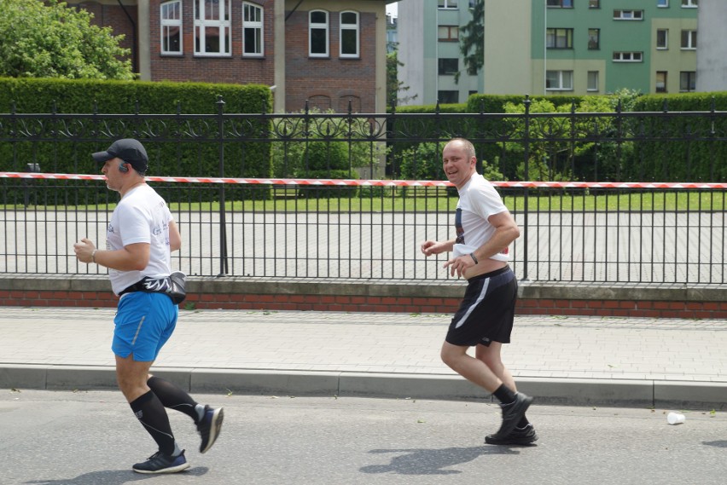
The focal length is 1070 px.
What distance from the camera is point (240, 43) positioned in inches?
1494

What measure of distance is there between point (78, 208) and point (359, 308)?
10.9 ft

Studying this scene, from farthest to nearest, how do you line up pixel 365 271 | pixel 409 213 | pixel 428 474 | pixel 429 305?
1. pixel 409 213
2. pixel 365 271
3. pixel 429 305
4. pixel 428 474

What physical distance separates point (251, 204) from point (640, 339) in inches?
187

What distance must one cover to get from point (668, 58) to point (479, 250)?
56.0 metres

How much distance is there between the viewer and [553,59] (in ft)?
191

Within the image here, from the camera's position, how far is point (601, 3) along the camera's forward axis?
58.0 meters

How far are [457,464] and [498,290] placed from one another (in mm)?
979

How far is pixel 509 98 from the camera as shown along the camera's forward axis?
3494 cm

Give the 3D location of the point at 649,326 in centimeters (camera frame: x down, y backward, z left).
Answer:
(73, -930, -249)

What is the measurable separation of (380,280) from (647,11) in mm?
52158

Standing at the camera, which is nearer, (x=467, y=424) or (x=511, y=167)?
(x=467, y=424)

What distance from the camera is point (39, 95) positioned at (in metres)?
24.8

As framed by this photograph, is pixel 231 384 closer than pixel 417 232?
Yes

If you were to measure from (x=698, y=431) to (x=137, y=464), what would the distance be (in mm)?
3256

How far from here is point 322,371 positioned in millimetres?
7453

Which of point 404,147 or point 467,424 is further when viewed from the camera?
point 404,147

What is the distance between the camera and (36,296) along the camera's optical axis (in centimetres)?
1038

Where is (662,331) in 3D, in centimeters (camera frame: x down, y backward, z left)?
(76, -901, -252)

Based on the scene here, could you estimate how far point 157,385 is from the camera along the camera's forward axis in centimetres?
548

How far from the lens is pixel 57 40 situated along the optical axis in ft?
95.6

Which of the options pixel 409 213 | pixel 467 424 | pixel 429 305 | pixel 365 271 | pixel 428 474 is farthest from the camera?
pixel 409 213

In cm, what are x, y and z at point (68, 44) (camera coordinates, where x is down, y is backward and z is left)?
(-546, -2944, 813)
